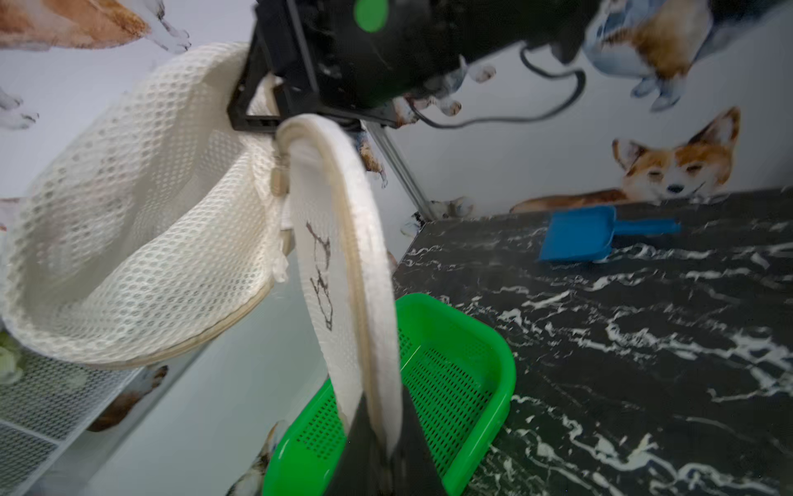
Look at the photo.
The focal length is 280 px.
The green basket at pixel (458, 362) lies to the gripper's right.
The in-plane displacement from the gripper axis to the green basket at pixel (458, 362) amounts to 12.2 cm to the right and 29.9 cm down.
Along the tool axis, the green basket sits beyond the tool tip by 27.5 cm.
